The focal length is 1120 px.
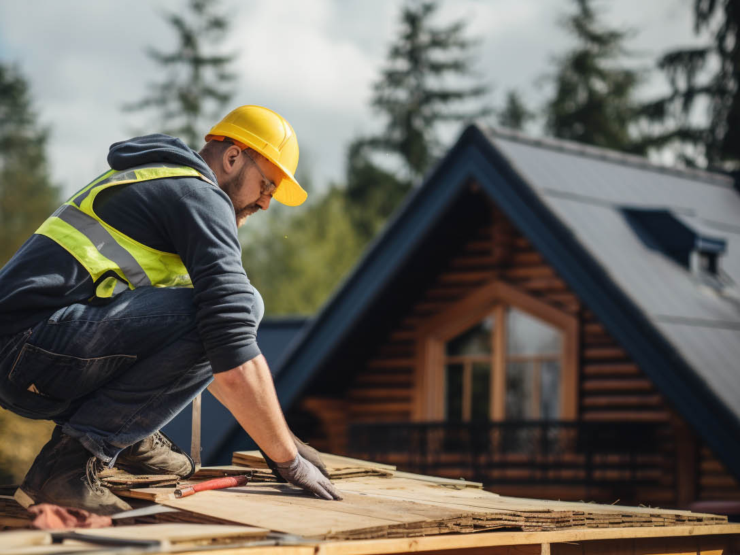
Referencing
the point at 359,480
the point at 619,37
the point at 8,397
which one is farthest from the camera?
the point at 619,37

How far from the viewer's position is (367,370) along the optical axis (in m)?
15.5

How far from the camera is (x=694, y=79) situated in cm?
2805

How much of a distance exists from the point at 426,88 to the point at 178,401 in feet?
119

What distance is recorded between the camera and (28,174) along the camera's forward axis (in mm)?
47134

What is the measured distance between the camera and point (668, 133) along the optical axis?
28.3m

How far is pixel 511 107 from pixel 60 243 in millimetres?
44363

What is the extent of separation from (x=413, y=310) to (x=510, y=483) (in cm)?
290

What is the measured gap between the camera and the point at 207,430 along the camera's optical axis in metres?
15.7

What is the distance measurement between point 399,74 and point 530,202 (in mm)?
27857

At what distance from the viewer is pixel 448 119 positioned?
38.9 meters

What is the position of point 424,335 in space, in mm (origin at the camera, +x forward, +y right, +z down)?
(15022, 718, 774)

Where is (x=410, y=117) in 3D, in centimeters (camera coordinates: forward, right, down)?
(3878, 139, -551)

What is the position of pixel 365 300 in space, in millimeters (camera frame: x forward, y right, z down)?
(13424, -53, 272)

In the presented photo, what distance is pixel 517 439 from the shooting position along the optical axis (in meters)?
13.4

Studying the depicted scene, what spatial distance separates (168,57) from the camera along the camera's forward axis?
131 ft

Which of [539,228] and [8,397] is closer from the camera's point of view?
[8,397]

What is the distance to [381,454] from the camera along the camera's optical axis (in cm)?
1433

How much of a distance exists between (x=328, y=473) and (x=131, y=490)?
0.97 m

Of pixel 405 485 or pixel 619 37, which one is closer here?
pixel 405 485

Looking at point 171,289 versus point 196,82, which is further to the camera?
point 196,82

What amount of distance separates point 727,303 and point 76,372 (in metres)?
10.2

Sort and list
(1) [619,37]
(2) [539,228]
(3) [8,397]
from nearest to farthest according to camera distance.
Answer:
(3) [8,397]
(2) [539,228]
(1) [619,37]
